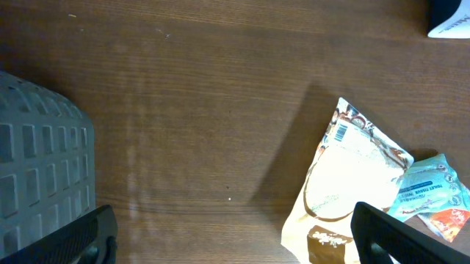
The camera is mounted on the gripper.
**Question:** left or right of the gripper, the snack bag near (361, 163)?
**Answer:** Right

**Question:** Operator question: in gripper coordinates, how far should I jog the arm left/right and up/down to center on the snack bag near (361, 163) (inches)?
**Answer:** Right 6.6 in, down 4.1 in

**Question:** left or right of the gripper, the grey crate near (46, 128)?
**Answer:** Left

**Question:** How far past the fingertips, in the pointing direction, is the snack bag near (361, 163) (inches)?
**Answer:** 7.7 in

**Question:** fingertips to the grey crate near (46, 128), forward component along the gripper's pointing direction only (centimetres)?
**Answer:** 12.2 cm

